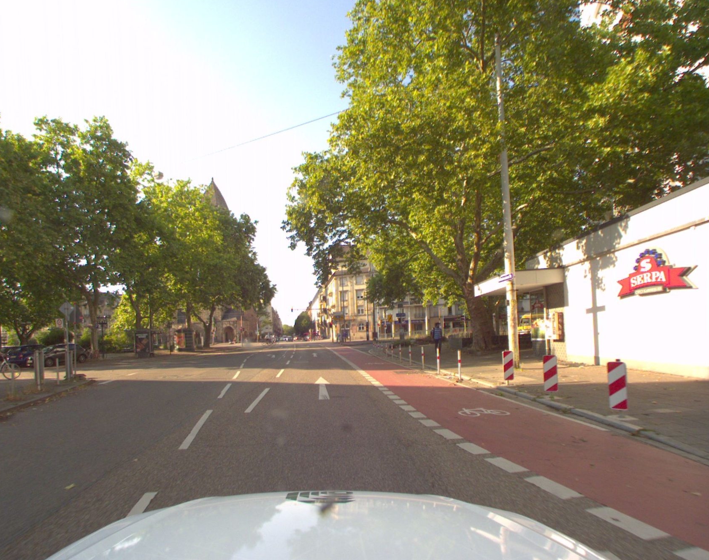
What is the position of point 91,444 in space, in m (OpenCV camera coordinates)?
(-3.71, 2.27, 5.16)

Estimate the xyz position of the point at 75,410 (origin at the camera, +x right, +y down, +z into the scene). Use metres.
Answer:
(-6.22, 2.82, 8.21)

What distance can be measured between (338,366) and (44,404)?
11.4 m

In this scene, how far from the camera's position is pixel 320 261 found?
1111 inches

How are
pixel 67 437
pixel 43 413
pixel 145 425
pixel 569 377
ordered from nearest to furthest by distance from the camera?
pixel 67 437 → pixel 145 425 → pixel 43 413 → pixel 569 377

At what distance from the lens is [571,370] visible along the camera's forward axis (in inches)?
509

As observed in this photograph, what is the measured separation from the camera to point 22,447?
16.8 ft

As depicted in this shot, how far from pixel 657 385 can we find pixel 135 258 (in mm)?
33098

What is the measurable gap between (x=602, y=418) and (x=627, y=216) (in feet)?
26.3

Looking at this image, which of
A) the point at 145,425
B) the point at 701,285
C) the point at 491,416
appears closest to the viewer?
the point at 145,425

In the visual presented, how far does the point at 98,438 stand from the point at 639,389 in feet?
34.3

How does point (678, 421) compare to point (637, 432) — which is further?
point (678, 421)

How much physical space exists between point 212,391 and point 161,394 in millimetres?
1308

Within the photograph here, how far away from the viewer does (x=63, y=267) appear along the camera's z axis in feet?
90.7

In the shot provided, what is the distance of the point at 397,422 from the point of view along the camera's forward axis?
6.62 meters

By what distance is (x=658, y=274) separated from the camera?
11.4 m

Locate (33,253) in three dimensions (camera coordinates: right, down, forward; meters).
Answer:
(-19.18, -1.59, 22.99)

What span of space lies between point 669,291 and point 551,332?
5725mm

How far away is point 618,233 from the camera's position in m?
13.1

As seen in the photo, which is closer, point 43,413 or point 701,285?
point 43,413

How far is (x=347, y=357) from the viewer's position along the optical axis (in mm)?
25107

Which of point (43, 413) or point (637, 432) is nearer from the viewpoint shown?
point (637, 432)

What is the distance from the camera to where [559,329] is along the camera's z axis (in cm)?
1626
